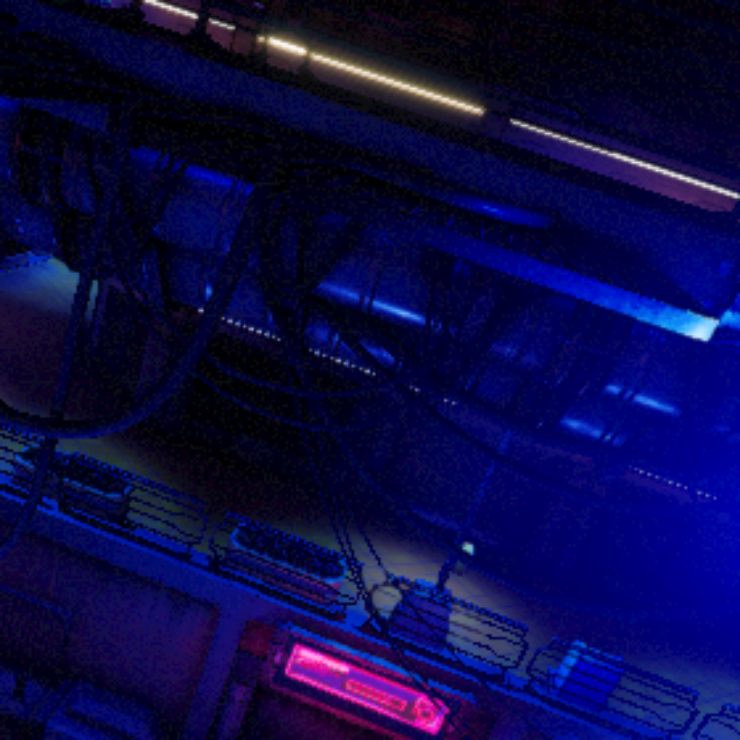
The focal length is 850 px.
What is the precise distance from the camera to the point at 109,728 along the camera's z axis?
48.0 ft

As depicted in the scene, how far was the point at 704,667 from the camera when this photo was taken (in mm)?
18697

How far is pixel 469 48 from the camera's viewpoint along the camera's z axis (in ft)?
19.7

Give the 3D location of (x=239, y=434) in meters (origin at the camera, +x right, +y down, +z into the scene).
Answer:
(-3.27, 1.68, 20.54)

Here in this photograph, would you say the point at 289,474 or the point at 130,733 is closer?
the point at 130,733

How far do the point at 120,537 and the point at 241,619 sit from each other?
269 cm

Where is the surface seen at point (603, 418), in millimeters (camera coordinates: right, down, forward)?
(2211, 543, 8507)

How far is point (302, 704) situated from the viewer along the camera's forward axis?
632 inches

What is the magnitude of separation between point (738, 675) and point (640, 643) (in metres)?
2.28

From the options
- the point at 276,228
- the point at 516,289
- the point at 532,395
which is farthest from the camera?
the point at 532,395

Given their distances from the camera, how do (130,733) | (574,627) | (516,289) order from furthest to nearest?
(574,627) > (130,733) > (516,289)

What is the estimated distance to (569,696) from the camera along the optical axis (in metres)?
15.3

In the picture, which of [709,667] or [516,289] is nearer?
[516,289]

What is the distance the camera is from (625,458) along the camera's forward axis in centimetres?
827

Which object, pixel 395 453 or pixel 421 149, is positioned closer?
pixel 421 149

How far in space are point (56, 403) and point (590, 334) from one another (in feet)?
14.7

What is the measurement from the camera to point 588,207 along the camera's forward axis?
6.00 meters

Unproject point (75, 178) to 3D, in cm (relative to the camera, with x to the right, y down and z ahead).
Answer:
(-259, -162, 745)

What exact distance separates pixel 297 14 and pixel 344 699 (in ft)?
44.3

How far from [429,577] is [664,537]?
5879mm

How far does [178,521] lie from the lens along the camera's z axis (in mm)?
16722

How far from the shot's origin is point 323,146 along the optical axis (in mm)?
4774

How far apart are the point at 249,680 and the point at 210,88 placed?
1237cm
